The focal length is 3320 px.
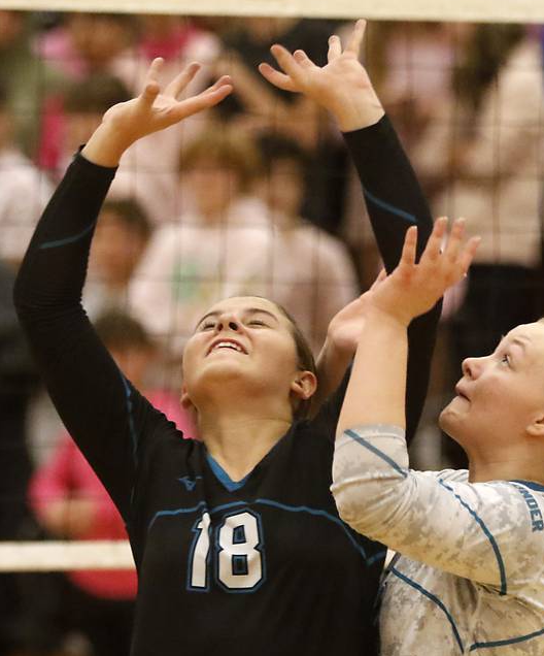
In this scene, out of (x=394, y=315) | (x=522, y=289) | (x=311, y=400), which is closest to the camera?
(x=394, y=315)

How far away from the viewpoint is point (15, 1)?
9.32 m

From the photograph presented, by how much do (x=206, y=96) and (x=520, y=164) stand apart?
5.85 metres

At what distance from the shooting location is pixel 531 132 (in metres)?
11.6

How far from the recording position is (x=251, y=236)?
37.7 ft

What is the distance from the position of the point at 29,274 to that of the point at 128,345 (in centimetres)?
509

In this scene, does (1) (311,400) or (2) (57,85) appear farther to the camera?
(2) (57,85)

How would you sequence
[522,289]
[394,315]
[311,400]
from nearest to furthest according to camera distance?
[394,315]
[311,400]
[522,289]

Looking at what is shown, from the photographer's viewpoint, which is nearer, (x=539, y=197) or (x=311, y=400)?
(x=311, y=400)

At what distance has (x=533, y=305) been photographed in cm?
1172

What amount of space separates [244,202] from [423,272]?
20.8ft

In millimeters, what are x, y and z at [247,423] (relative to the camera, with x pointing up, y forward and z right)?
(-171, 5945, -43)

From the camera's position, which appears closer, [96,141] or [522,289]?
[96,141]

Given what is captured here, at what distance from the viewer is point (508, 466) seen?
5695 mm

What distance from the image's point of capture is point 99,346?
606cm

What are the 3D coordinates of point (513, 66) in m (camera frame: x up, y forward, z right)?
(0.93, 11.75, 0.86)

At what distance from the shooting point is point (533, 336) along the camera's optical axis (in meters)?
5.82

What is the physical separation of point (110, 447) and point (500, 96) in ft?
19.2

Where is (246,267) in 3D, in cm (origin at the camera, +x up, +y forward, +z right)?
(21, 1140, -9)

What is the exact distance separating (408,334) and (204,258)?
573 centimetres

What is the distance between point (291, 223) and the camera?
11.5 metres

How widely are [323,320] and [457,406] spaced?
5.66 meters

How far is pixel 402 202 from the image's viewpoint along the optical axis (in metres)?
5.86
